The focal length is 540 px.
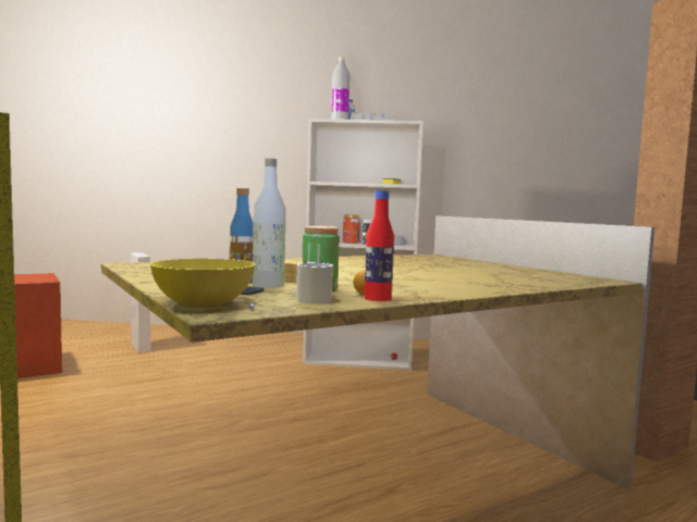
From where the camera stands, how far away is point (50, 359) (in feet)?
8.35

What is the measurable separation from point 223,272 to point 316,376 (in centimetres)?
174.6

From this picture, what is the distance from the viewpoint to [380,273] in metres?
1.13

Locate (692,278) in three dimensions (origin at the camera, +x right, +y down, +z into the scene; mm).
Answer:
(1166, 61, 1820)

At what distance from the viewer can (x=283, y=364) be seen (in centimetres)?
280.9

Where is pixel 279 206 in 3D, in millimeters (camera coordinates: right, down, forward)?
(-161, -128, 1260)

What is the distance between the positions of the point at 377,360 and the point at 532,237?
4.118 ft

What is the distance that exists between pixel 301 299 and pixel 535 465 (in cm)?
115.3

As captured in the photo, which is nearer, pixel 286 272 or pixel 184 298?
pixel 184 298

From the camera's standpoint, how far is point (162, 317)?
1.02 meters

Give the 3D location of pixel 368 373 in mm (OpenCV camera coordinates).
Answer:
(100, 563, 2706)

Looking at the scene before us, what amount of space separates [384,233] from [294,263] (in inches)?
12.93

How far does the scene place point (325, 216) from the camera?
9.599ft

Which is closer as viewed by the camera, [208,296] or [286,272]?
[208,296]

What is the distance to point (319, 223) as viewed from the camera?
9.621 ft

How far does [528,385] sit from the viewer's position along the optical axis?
1944mm

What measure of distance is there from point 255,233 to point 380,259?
32.3 cm

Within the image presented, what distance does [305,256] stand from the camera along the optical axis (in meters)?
1.24

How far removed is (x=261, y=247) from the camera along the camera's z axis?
49.58 inches

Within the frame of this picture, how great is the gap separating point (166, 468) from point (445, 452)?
915 mm
